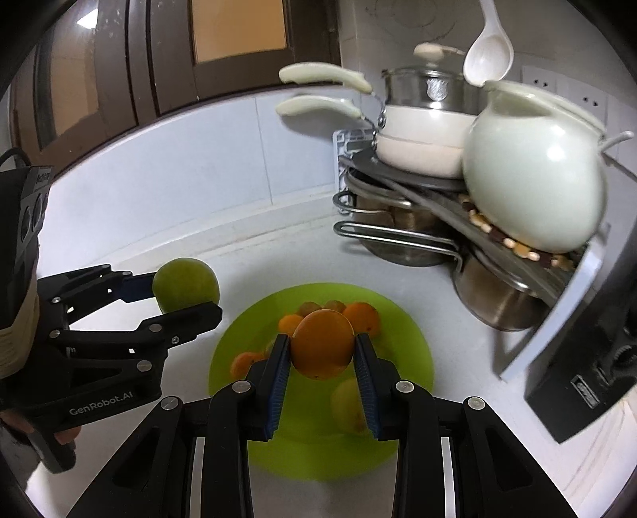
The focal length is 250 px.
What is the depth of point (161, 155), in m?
0.297
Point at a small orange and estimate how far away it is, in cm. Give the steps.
Pixel: (363, 317)
Opposite edges: (353, 302), (375, 336)
Apparent size = √((375 - 353)² + (336 - 302)²) = 40 px
Physical size ≈ 4.0 cm
Depth = focal length × physical size / apparent size = 250 × 4.0 / 40 = 25.0 cm
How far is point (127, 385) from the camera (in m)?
0.067
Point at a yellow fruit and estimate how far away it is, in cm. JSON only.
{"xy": [348, 414], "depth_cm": 15.9}
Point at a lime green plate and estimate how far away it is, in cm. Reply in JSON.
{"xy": [308, 448], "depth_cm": 16.6}
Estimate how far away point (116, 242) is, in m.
0.339
